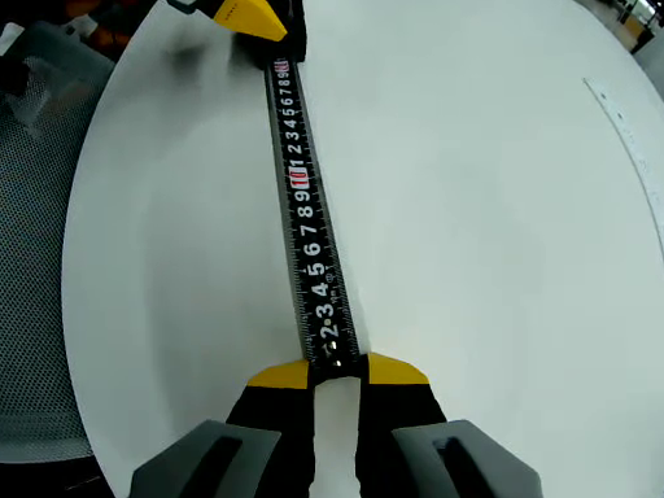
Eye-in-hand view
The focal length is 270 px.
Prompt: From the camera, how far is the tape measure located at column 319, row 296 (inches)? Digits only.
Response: 4.4

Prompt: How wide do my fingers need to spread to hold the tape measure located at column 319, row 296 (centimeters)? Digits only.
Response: 2.1

